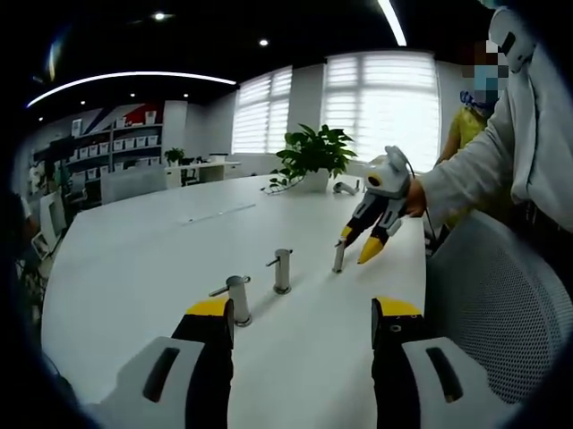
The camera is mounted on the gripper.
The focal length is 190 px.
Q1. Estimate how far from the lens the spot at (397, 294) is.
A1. approximately 25.5 centimetres

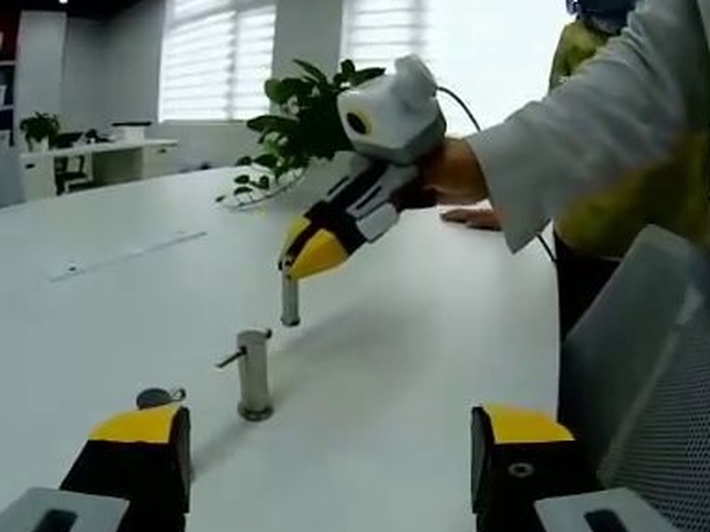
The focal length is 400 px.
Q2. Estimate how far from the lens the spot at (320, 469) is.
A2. approximately 22.3 centimetres

